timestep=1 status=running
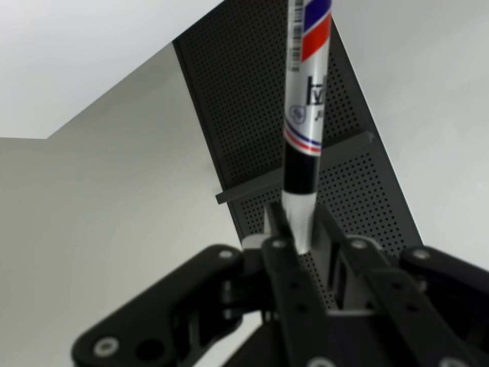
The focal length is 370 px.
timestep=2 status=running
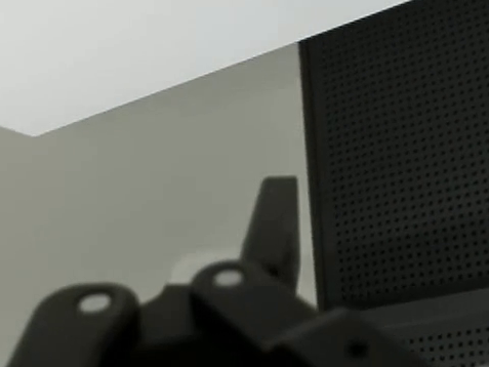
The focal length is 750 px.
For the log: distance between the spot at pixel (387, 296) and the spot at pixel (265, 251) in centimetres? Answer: 65.8 centimetres
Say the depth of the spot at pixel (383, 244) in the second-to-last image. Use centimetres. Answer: 62.8 centimetres
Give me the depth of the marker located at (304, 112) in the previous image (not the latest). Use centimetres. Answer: 14.4 centimetres
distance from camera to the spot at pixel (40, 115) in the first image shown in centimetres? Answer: 54.0 centimetres
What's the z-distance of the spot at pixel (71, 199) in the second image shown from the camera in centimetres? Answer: 111.8 centimetres
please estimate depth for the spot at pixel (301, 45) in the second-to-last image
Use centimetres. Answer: 13.6 centimetres
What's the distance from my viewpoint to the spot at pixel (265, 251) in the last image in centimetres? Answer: 12.9 centimetres
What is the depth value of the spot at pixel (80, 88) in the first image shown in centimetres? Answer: 50.8 centimetres
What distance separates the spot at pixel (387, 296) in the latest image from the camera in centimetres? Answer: 76.3 centimetres
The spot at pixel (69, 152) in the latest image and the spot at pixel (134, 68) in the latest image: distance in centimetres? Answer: 55.7 centimetres
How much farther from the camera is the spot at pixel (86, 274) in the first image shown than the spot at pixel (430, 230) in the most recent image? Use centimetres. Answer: 29.6 centimetres
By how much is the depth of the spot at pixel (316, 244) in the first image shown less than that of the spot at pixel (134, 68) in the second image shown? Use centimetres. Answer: 45.2 centimetres
